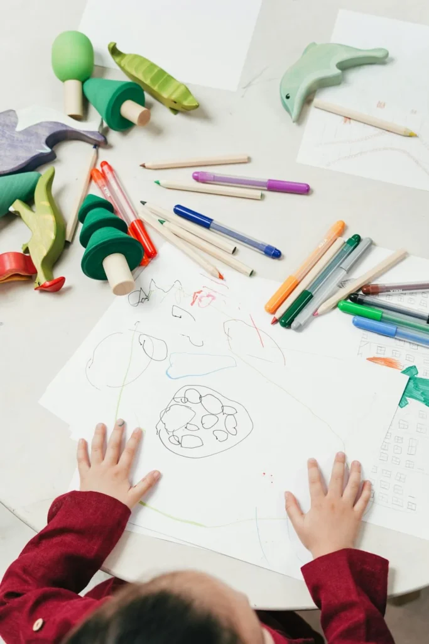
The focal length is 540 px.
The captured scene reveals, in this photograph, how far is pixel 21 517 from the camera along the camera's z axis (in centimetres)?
58

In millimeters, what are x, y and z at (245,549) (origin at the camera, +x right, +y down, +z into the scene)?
(31, 226, 538)

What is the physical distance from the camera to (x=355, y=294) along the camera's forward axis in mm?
667

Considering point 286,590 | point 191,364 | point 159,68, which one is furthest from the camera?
point 159,68

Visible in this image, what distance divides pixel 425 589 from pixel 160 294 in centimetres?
70

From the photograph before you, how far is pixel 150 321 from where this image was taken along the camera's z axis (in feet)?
2.23

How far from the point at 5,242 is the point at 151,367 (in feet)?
0.97

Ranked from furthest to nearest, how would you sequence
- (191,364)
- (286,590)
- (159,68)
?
(159,68) → (191,364) → (286,590)

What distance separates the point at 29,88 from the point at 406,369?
71 cm

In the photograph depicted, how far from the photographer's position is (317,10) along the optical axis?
87 cm

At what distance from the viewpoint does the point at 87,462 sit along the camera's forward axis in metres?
0.60

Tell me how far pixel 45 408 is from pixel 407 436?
0.41 metres

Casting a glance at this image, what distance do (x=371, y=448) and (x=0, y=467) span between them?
1.35 feet

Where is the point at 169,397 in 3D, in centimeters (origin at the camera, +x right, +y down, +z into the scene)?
(-5, 9, 63)

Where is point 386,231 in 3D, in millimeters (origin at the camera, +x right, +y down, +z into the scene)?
(228, -120, 718)

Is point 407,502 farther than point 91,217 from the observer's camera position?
No

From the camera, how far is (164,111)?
0.83 m

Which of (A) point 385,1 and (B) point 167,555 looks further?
(A) point 385,1

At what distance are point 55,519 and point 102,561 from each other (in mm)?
65

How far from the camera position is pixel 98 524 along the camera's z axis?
55 centimetres

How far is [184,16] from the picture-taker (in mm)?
883

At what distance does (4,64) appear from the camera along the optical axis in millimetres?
883

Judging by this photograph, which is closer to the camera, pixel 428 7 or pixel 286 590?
pixel 286 590
